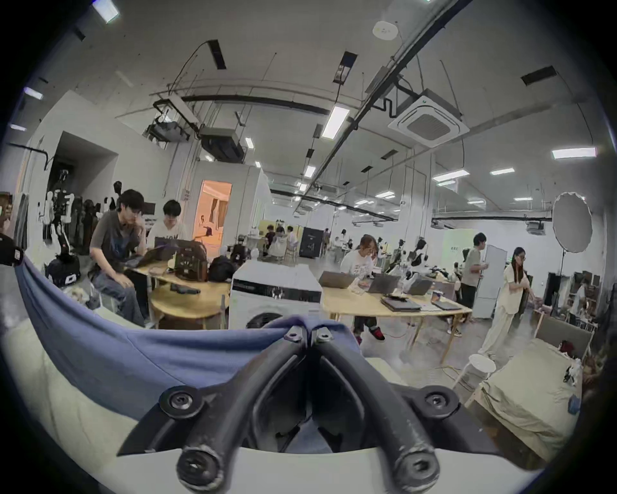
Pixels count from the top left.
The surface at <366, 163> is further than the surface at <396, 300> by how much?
approx. 5.85 meters

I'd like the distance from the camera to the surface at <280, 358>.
approx. 0.07 meters

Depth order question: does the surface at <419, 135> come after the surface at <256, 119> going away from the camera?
no

